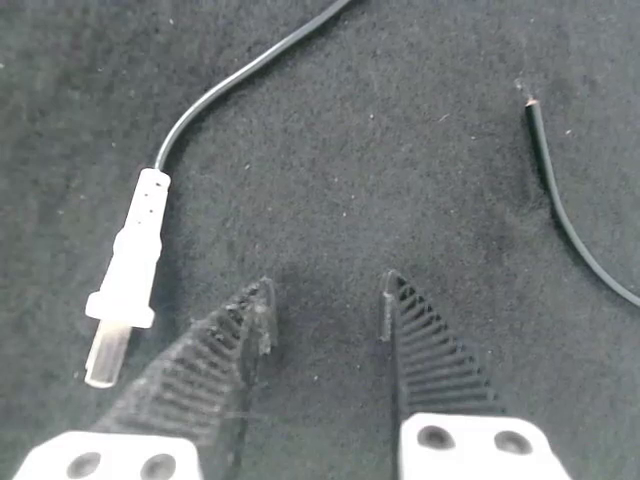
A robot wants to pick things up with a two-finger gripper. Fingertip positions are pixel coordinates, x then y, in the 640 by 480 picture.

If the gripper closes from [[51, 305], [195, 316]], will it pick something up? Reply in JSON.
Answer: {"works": true}

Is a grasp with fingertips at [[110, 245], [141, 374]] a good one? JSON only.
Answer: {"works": false, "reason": "slips"}

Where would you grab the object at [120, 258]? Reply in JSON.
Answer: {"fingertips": [[49, 274], [203, 286]]}

